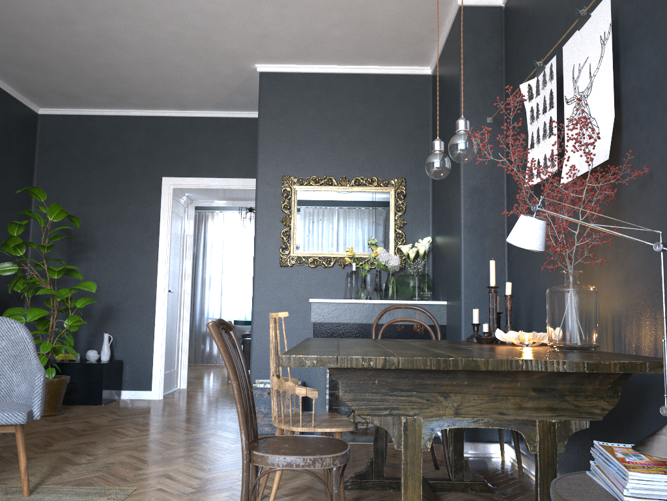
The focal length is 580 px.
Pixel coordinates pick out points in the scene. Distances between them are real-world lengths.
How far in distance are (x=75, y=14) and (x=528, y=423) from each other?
4.19m

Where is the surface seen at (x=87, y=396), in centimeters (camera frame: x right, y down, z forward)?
(-227, 126, 532)

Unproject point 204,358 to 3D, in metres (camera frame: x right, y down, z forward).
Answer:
(-2.32, 1.77, 10.37)

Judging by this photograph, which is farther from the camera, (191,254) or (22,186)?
(191,254)

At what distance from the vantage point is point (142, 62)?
196 inches

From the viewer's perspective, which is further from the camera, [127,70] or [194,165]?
[194,165]

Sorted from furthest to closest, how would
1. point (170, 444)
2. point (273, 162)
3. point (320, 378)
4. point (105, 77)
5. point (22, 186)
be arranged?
point (22, 186) → point (105, 77) → point (273, 162) → point (320, 378) → point (170, 444)

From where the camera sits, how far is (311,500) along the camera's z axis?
2.64 metres

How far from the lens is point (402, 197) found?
15.9 feet

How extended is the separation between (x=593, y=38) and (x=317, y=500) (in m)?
2.30

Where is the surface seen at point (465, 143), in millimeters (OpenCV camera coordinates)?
(495, -437, 2168)

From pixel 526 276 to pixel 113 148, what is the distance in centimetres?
459

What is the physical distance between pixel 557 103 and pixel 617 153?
736 mm

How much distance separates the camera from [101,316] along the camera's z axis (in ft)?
19.4

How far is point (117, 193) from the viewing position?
6057 mm

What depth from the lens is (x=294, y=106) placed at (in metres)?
4.98

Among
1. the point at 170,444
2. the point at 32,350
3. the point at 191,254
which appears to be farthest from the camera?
the point at 191,254

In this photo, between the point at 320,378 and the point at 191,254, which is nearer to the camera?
the point at 320,378

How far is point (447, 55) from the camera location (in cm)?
433

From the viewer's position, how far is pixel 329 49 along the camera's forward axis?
469 centimetres

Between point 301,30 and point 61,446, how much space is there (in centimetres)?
334

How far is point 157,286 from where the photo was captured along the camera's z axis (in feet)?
19.4

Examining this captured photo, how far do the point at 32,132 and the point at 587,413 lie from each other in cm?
610
